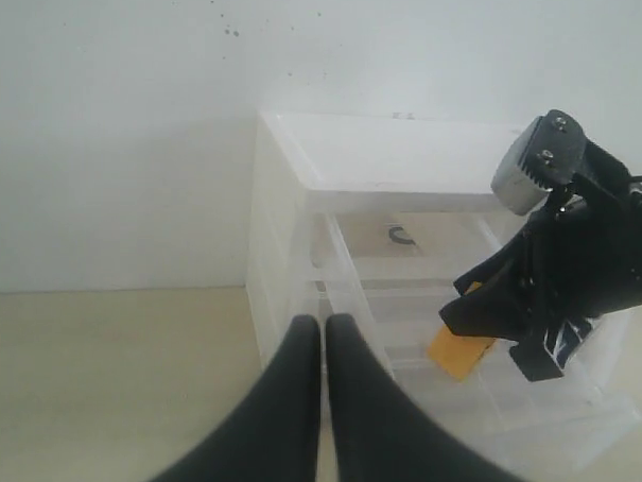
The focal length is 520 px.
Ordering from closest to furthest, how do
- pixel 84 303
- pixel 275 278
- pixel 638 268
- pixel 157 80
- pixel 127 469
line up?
pixel 638 268 < pixel 127 469 < pixel 275 278 < pixel 157 80 < pixel 84 303

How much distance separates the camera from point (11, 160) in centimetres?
54.8

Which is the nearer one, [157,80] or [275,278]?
[275,278]

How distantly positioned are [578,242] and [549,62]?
0.391 m

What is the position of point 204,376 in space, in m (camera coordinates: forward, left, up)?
(0.529, 0.116, -0.134)

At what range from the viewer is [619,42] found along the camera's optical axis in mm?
643

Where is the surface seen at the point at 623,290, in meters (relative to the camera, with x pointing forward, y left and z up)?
(0.318, -0.181, -0.029)

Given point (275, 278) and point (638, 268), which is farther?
point (275, 278)

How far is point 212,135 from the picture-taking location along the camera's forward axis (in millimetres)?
583

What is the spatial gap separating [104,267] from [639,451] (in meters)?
0.597

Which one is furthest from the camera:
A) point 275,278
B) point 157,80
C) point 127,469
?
point 157,80

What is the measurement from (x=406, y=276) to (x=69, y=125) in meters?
0.381

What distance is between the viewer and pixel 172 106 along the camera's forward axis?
1.838 feet

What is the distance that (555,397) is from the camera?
0.560 metres

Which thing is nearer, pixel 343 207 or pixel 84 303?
pixel 343 207

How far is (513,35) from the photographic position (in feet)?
1.995

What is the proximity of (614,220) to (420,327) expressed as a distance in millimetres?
207

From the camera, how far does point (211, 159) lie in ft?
1.955

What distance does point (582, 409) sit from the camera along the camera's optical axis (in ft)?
1.823

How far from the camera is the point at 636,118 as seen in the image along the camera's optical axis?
2.296 feet

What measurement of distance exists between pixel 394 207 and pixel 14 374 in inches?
15.32

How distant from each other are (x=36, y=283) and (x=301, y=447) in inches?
25.14

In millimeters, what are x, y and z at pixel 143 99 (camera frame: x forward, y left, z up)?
(550, 188, 150)
